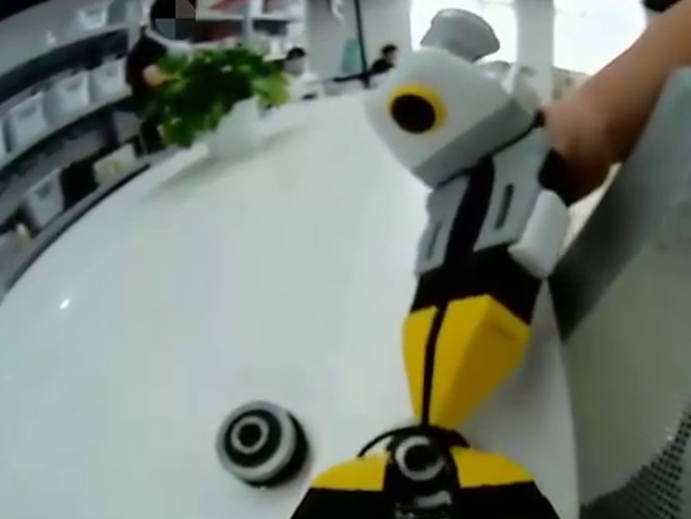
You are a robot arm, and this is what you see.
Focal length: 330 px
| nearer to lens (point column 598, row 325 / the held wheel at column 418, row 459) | The held wheel at column 418, row 459 |
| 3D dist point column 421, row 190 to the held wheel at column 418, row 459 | 302 millimetres |
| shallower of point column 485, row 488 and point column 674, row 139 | Point column 485, row 488 |
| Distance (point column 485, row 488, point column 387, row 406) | 90 millimetres |
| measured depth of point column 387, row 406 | 154 millimetres |
